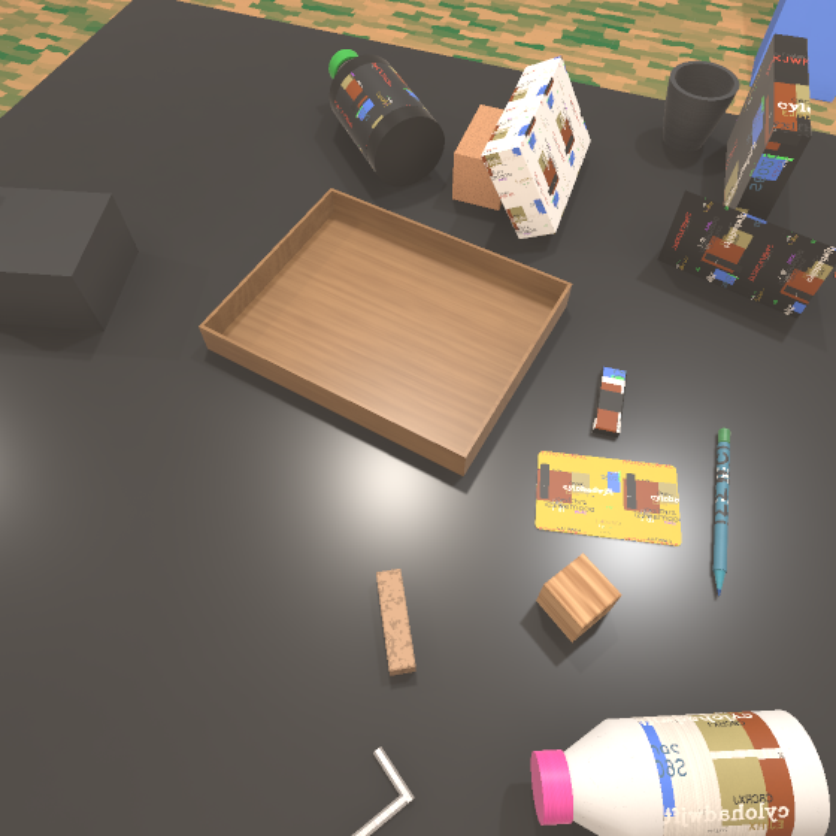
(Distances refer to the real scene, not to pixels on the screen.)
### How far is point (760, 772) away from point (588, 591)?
about 11 centimetres

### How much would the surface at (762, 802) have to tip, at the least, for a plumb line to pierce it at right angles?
about 26 degrees

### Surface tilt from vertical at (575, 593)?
about 90 degrees

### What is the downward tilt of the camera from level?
about 58 degrees

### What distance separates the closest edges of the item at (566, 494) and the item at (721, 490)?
about 2 centimetres

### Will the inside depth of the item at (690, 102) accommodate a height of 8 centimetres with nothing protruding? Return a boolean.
false

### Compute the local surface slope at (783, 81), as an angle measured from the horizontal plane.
about 1 degree

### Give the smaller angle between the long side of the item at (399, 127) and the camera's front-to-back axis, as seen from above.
about 26 degrees

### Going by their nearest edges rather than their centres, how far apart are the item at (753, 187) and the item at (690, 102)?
about 1 centimetre

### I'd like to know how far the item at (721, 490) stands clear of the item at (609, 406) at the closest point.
about 6 centimetres

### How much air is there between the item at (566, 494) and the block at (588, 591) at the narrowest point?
about 2 centimetres

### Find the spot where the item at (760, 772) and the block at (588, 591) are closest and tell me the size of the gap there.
about 4 centimetres

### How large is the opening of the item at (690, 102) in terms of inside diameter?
about 5 centimetres

